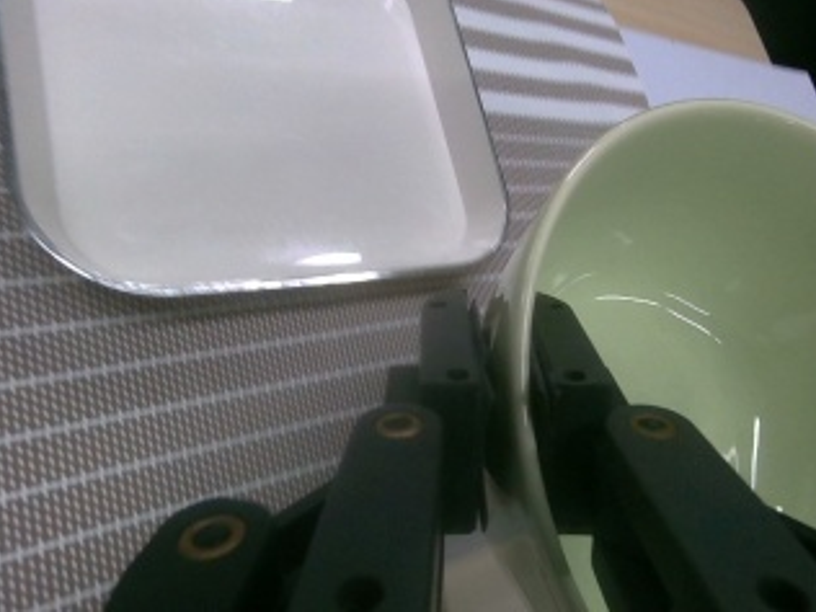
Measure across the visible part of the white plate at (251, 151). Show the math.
True size ~ 15.3 cm
Edges: (14, 143), (489, 143)
Size in the image = 489 - 14 = 475 px
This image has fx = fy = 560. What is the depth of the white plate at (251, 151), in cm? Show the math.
Distance = focal length * true size / size in the image = 560 * 15.3 / 475 = 18.0 cm
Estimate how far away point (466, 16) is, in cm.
26.1
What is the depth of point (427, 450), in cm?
6.4
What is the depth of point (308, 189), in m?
0.188
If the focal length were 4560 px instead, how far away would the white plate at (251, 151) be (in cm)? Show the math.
Distance = focal length * true size / size in the image = 4560 * 15.3 / 475 = 146.9 cm
